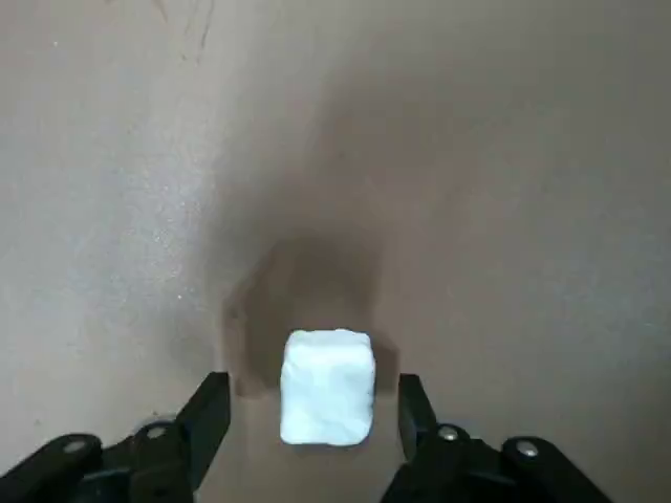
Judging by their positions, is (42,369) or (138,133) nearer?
(138,133)

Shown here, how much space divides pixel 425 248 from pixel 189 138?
9.1 centimetres

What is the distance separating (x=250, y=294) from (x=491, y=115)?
0.344 feet

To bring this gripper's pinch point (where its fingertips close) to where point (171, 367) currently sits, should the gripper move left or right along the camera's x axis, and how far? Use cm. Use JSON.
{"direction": "left", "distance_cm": 5.8}

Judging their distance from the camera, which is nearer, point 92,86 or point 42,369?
point 92,86

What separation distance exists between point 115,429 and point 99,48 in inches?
5.81

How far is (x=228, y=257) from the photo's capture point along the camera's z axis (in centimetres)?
15.0

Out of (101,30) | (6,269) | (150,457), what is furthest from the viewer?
(6,269)

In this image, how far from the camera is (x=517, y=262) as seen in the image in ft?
0.471

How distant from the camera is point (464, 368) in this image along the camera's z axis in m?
0.154

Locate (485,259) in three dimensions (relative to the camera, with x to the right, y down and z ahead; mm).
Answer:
(53, 1, 144)

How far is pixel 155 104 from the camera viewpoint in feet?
0.455

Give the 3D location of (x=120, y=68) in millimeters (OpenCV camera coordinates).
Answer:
(-74, -64, 137)

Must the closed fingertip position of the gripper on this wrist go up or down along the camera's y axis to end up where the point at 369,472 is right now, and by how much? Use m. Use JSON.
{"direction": "down", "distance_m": 0.038}

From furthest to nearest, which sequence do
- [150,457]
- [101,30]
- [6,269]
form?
[6,269]
[101,30]
[150,457]

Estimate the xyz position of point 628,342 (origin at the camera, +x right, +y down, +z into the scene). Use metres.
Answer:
(0.106, 0.031, 0.147)

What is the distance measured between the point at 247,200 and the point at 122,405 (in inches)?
4.02

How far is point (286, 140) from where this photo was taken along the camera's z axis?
0.139m

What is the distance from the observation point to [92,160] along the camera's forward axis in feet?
0.474

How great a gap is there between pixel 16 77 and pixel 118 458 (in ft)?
0.432

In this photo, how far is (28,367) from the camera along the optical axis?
166 millimetres

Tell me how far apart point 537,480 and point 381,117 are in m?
0.110

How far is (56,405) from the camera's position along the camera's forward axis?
0.169 metres

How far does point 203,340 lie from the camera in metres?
0.158

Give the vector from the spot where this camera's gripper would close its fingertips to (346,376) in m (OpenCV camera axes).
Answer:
(0.011, -0.010, -0.016)

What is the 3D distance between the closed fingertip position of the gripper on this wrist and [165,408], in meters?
0.064

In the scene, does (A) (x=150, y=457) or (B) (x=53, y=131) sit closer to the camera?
(A) (x=150, y=457)
